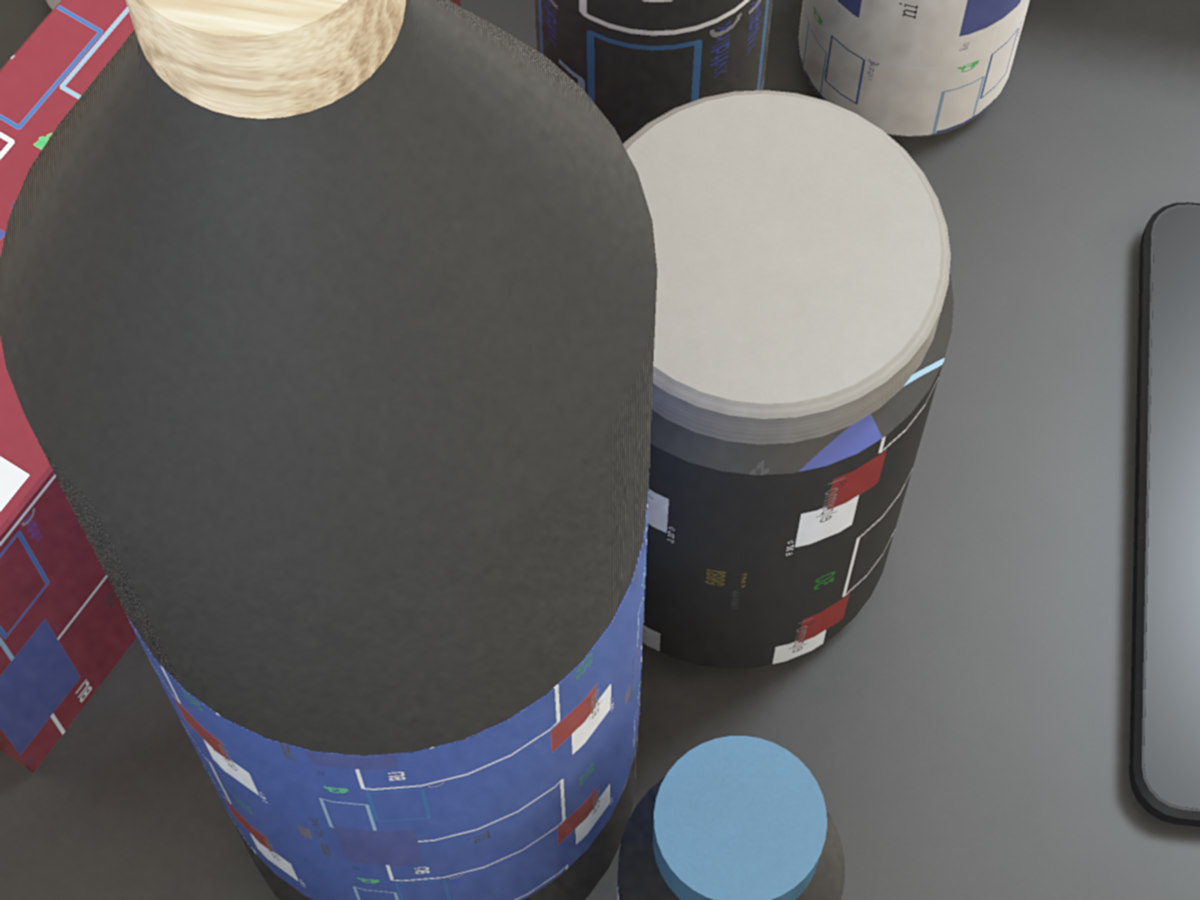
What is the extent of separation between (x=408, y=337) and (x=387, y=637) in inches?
2.26

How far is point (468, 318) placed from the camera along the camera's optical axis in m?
0.297

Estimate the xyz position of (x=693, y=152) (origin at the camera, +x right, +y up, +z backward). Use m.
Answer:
(0.017, 0.054, -0.451)

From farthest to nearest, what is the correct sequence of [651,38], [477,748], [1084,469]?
[1084,469]
[651,38]
[477,748]

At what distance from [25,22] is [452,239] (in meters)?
0.364

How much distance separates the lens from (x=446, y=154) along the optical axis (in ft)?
0.941

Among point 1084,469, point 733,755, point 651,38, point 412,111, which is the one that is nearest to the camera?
point 412,111

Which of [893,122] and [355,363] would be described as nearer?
[355,363]

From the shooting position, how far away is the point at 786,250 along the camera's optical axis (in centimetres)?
44.3

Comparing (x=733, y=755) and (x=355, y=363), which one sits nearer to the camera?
(x=355, y=363)

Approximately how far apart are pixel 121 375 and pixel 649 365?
74 mm

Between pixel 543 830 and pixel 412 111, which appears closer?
pixel 412 111

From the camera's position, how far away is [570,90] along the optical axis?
332 millimetres

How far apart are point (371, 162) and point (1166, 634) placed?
1.037ft

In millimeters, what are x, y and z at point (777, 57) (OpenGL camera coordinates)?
(44, 98, -617)

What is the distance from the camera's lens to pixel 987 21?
0.562 m

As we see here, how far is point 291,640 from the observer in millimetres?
336

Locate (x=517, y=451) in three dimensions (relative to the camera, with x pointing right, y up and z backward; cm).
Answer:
(-1.0, 0.0, -31.1)

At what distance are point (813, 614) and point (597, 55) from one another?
0.128 m

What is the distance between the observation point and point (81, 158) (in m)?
0.299

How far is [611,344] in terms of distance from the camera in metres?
0.319

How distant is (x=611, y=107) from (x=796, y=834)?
18.8cm

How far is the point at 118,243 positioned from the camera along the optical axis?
0.960 ft
